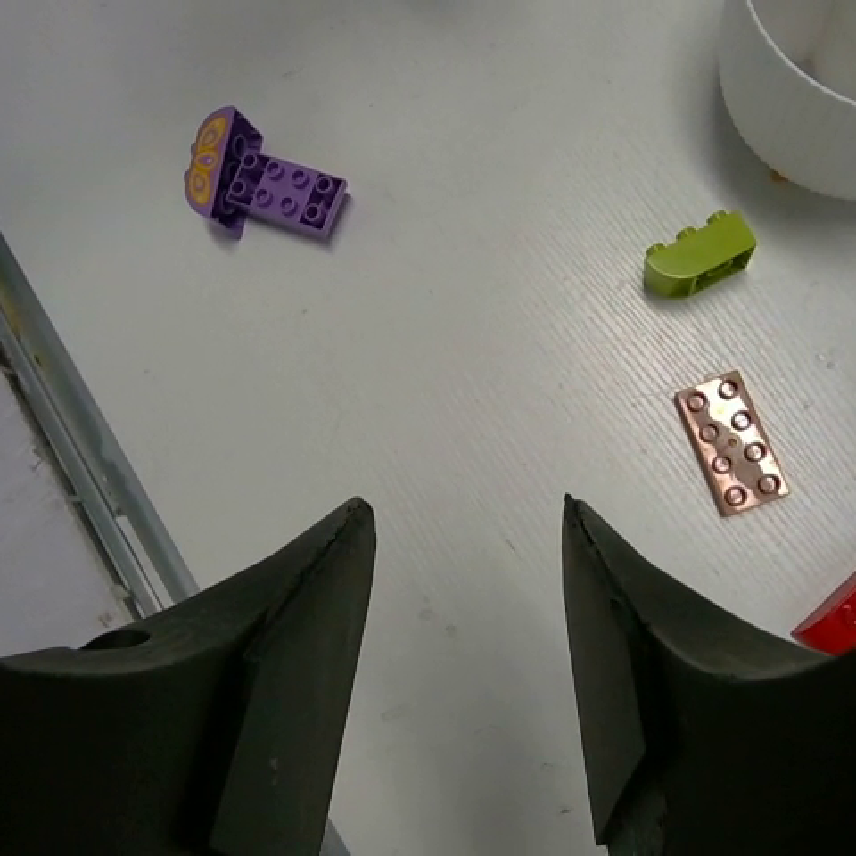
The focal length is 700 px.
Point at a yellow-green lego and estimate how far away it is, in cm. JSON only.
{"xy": [701, 252], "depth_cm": 32.0}
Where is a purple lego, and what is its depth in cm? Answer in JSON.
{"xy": [264, 179], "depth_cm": 37.9}
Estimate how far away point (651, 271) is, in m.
0.331
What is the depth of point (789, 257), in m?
0.343
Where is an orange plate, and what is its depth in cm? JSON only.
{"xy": [733, 441], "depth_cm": 33.0}
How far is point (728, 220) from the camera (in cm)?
32.0
